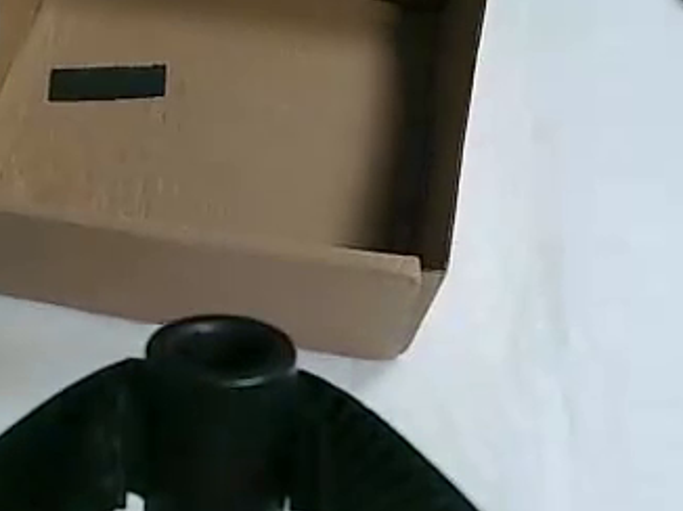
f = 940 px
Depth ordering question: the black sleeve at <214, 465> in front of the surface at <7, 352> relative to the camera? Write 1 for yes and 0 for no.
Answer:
1
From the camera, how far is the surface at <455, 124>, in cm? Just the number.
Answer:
35.6
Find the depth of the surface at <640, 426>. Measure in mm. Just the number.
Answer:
350
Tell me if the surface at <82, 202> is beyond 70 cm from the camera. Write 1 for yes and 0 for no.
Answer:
0
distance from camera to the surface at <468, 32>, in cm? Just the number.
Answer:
38.3
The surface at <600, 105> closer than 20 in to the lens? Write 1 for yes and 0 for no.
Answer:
1
